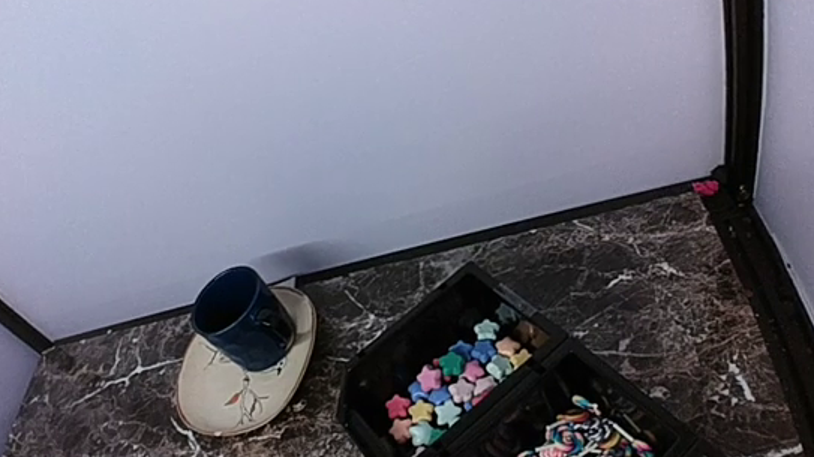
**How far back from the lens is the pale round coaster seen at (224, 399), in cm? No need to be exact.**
around 53 cm

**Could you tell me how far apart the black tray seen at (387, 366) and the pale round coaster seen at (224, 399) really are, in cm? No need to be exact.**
around 22 cm

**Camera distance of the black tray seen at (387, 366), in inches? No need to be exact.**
around 17 in

